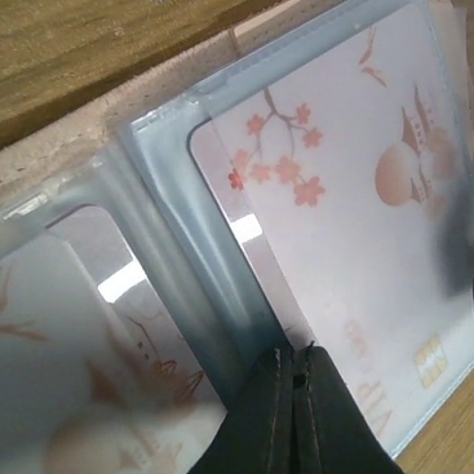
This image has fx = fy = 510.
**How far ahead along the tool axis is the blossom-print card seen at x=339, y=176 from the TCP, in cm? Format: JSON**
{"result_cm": 1.3}

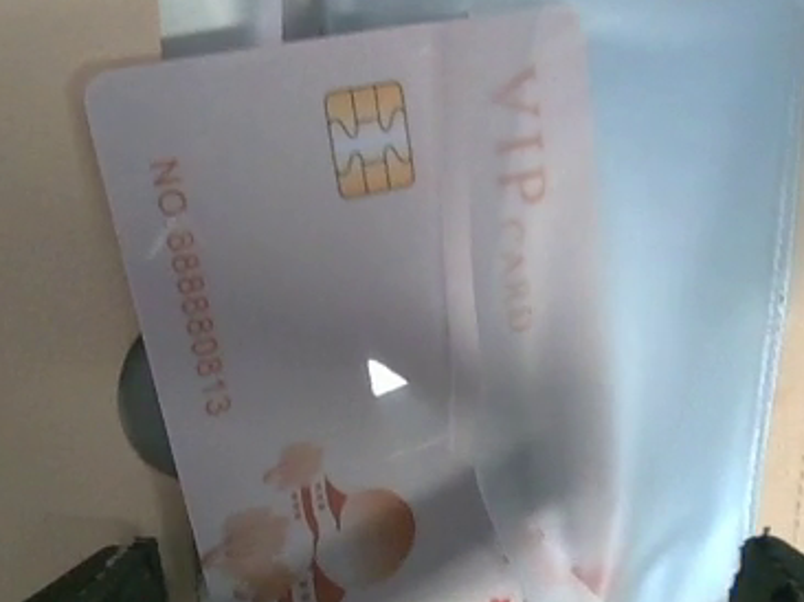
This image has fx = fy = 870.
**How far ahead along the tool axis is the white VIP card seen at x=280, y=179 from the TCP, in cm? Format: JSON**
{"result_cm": 1.7}

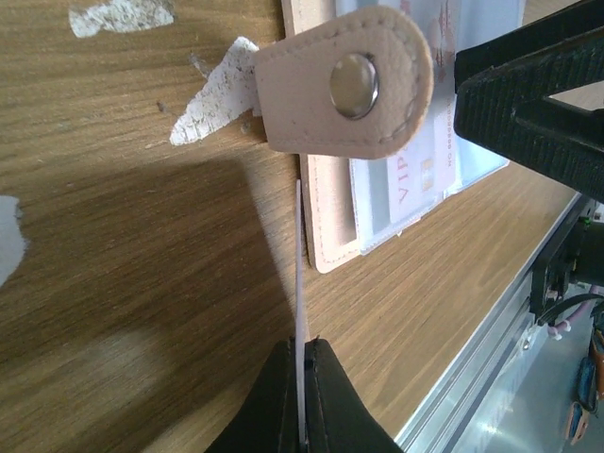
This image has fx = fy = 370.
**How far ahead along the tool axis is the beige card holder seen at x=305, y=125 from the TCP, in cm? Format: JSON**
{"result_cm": 0.6}

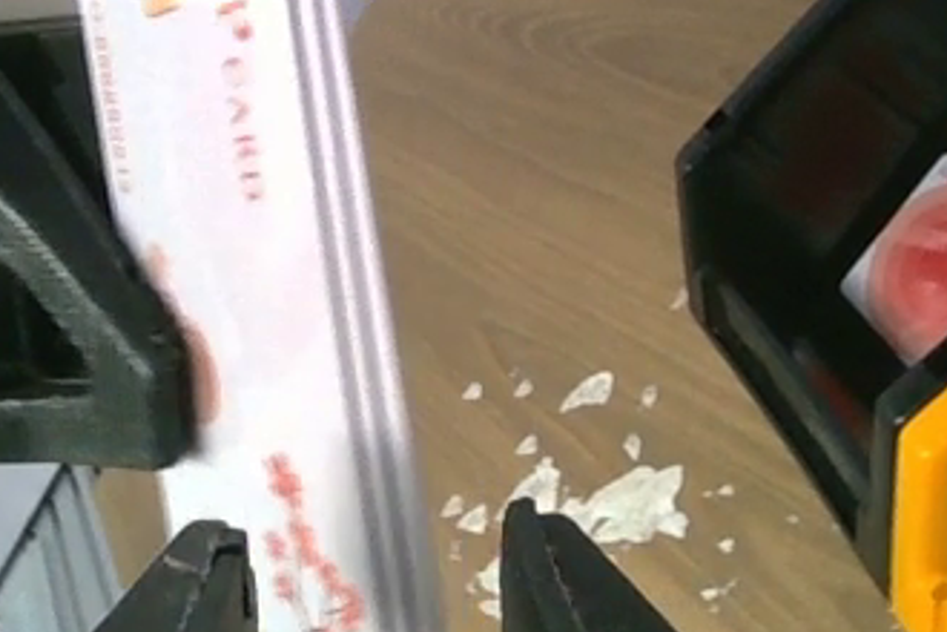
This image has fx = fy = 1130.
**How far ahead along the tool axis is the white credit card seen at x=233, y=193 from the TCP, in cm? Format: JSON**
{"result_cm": 3.2}

